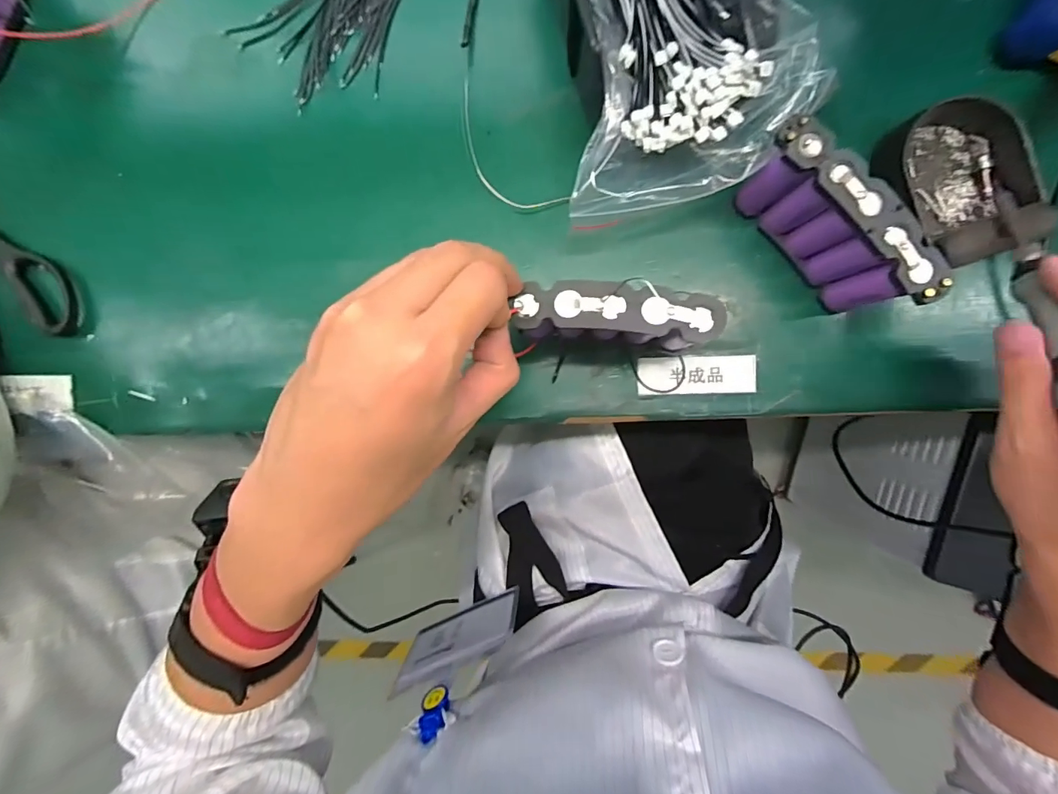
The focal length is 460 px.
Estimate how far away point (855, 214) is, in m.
0.258
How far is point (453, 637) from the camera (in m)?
0.348
